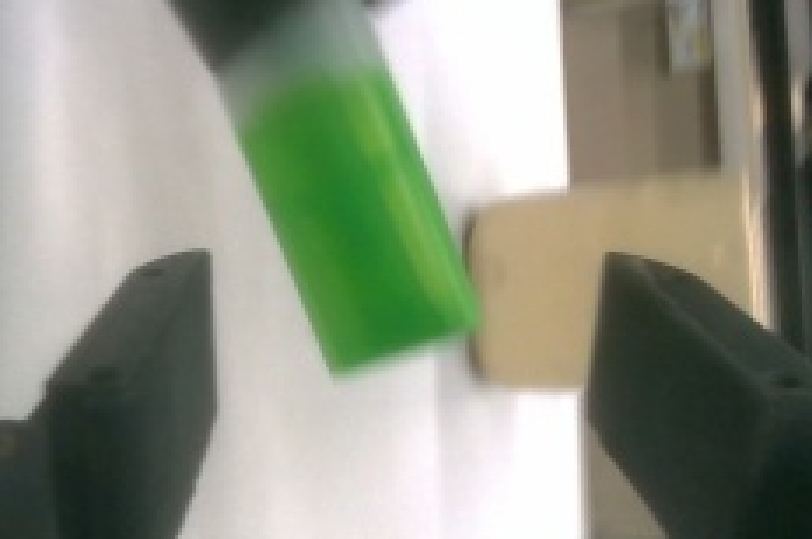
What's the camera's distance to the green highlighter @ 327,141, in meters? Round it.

The green highlighter @ 327,141 sits about 0.10m away.

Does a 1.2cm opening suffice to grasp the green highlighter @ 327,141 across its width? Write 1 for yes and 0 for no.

0

